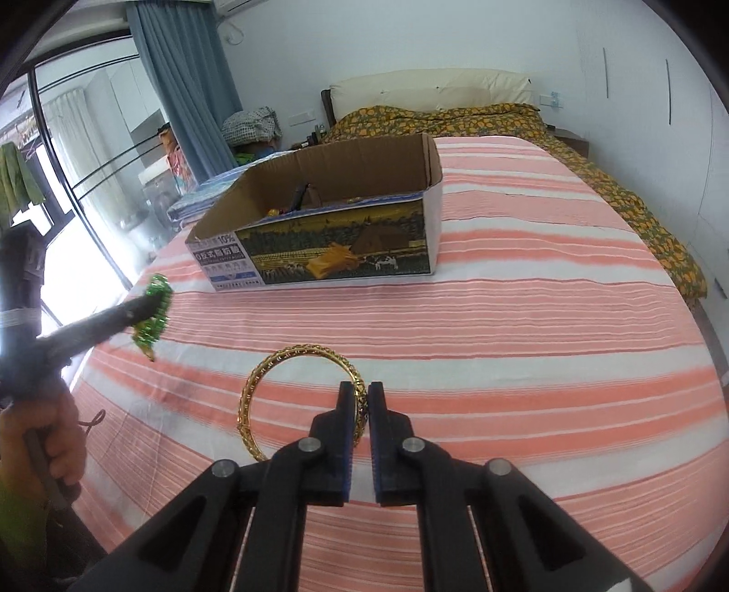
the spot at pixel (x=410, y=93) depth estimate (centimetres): 164.0
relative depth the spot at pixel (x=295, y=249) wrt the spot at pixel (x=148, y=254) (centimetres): -215.7
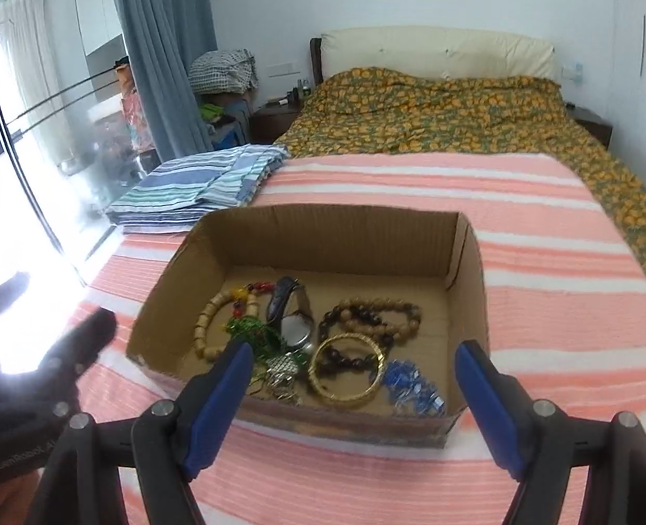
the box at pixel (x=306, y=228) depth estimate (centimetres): 34.4
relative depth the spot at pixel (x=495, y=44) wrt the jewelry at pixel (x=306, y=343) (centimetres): 122.5
